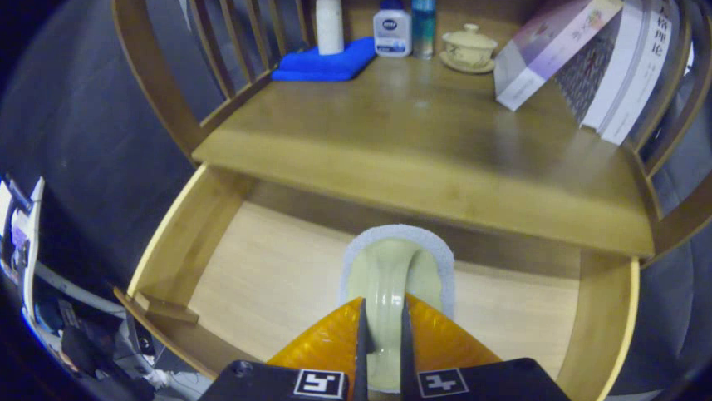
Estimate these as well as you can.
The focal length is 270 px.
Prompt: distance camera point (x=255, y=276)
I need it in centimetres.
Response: 32.1 centimetres

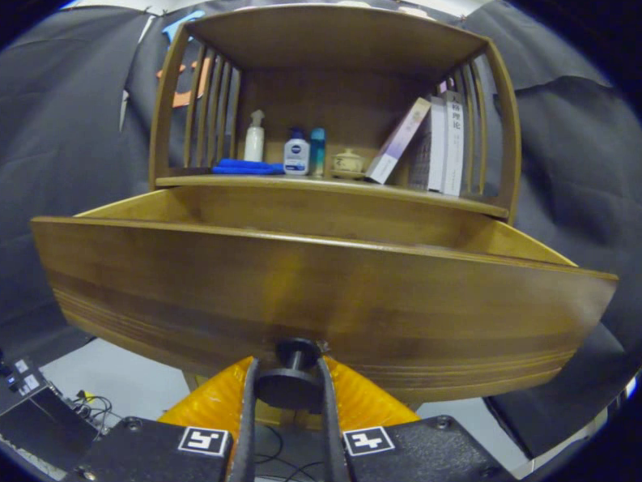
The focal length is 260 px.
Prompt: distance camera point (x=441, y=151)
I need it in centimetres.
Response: 46.0 centimetres

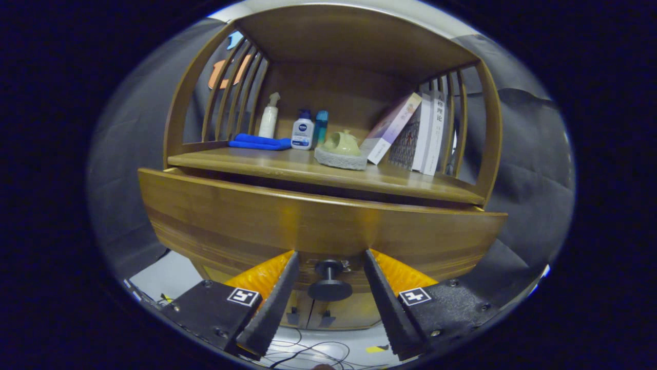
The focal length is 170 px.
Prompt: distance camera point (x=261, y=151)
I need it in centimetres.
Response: 31.6 centimetres

